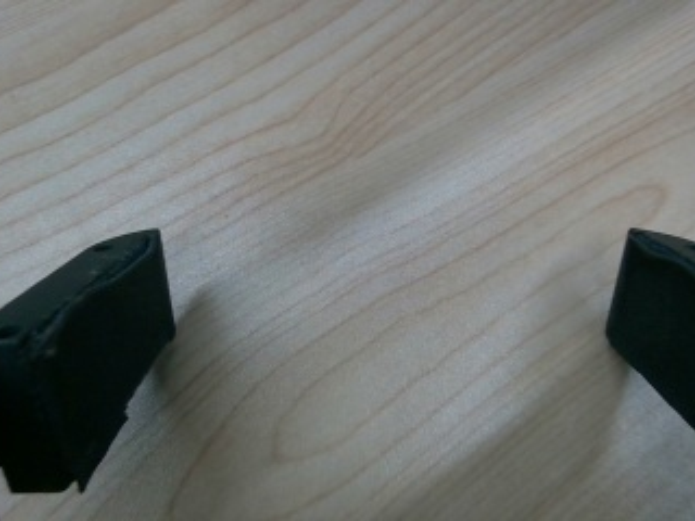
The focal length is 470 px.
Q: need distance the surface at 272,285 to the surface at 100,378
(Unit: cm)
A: approximately 4.2 cm
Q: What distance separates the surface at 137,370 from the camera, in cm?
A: approximately 7.6 cm
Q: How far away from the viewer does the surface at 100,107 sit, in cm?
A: approximately 12.0 cm
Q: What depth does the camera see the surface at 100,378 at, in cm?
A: approximately 6.7 cm
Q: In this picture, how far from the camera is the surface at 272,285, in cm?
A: approximately 10.3 cm
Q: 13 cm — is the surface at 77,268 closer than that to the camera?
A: yep
